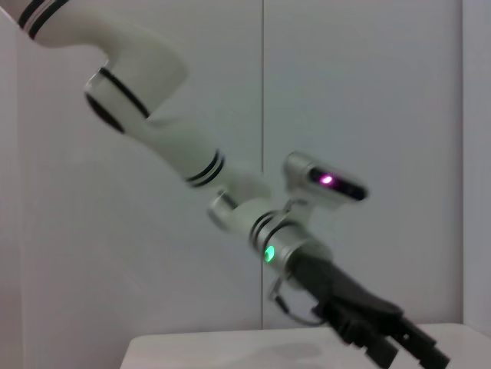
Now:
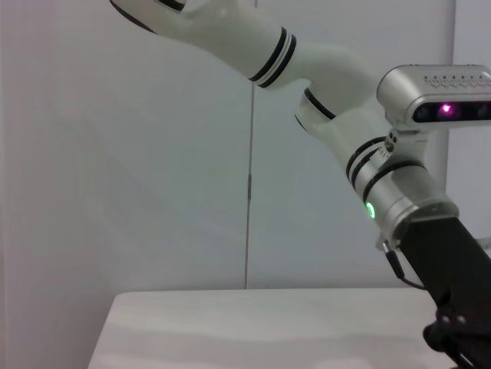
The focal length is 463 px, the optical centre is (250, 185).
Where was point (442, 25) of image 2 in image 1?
[449, 58]
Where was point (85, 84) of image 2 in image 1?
[98, 133]
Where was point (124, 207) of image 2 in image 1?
[138, 251]
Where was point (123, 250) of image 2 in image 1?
[138, 294]
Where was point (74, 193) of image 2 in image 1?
[89, 238]
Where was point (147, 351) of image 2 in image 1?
out of view
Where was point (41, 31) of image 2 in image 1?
[55, 84]
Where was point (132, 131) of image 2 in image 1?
[144, 176]
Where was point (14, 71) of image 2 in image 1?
[30, 123]
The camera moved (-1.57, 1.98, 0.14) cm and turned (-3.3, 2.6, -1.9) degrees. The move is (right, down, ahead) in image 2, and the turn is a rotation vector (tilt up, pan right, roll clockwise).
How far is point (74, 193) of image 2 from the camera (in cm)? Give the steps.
In image 1: (89, 238)
Lens distortion: small
With the camera's turn undone = (89, 238) rotated by (3.3, -2.6, 1.9) degrees = (65, 206)
Disparity in y = 206 - 193 = 13 px
Pixels from centre = 206 - 185 = 21 px
Depth = (focal length × move down - pixels from centre × move ahead) / disparity = (463 × 1.98 - 21 × 0.14) / 13 = (916.74 - 2.94) / 13 = 913.8 / 13 = 70.3 cm
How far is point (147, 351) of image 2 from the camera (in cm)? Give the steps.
In image 1: out of view, so can't triangulate
Estimated depth ≈ 55.2 cm
